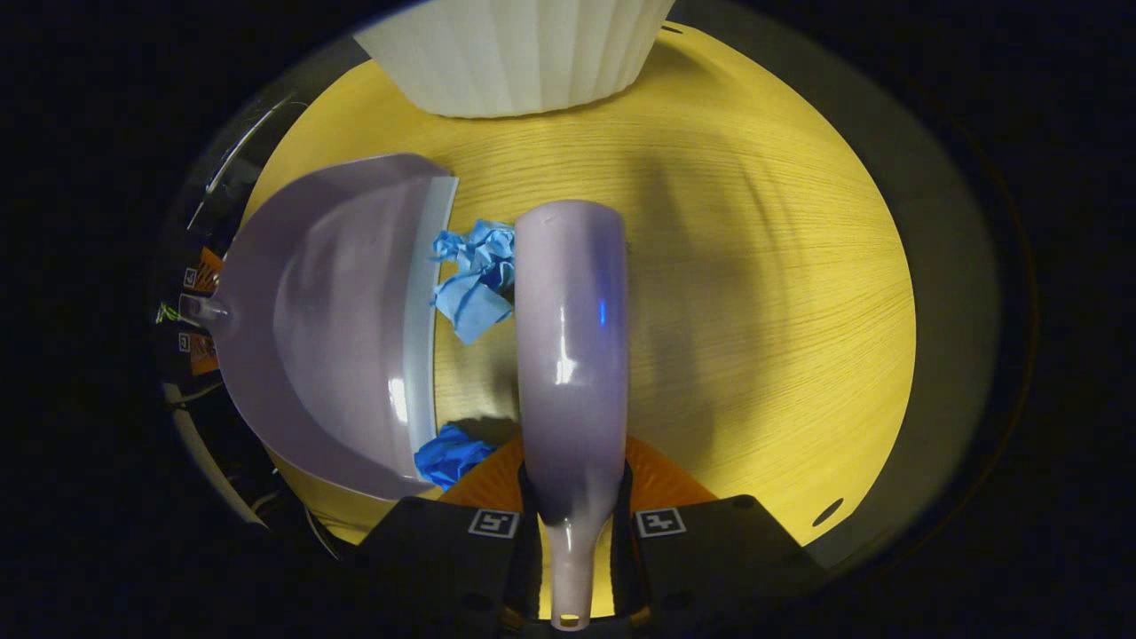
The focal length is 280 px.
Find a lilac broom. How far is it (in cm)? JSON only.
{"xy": [568, 346], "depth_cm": 8.8}
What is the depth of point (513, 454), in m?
0.116
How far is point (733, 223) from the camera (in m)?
0.155
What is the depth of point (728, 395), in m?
0.157
